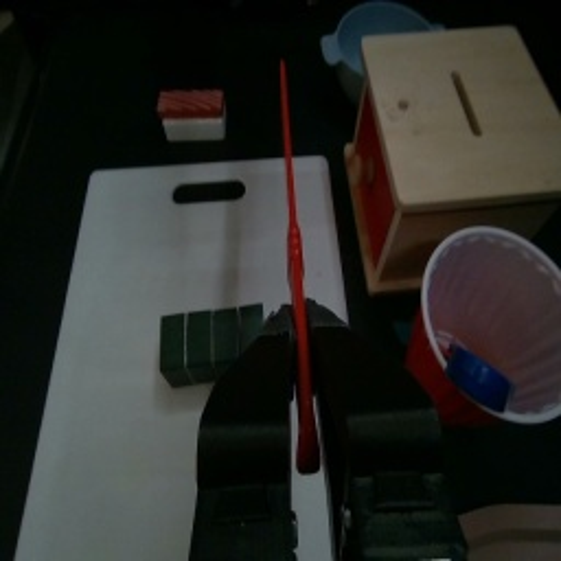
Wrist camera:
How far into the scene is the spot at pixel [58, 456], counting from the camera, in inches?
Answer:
10.6 inches.
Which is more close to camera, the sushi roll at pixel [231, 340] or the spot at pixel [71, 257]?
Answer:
The sushi roll at pixel [231, 340].
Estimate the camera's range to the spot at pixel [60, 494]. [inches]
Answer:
10.2 inches.
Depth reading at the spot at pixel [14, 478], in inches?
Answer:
10.4 inches.
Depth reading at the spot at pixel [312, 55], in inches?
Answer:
17.8 inches.
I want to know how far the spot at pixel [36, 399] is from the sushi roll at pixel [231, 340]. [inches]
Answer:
6.8 inches.
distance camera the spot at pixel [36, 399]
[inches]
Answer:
11.2 inches.
